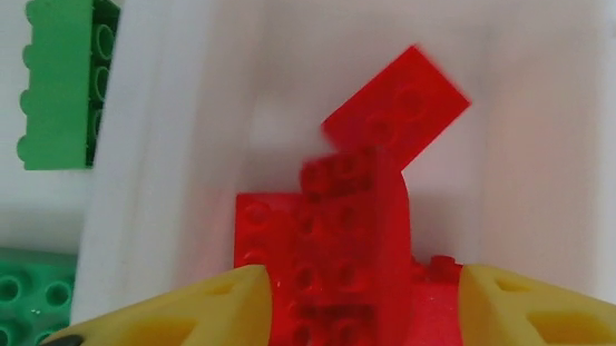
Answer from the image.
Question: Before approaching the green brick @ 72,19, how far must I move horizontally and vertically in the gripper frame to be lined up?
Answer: Left 99 mm, up 40 mm.

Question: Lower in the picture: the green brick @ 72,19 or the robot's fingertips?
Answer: The robot's fingertips.

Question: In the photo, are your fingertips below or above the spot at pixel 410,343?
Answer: Above.

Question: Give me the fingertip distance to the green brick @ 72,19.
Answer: Roughly 133 mm.

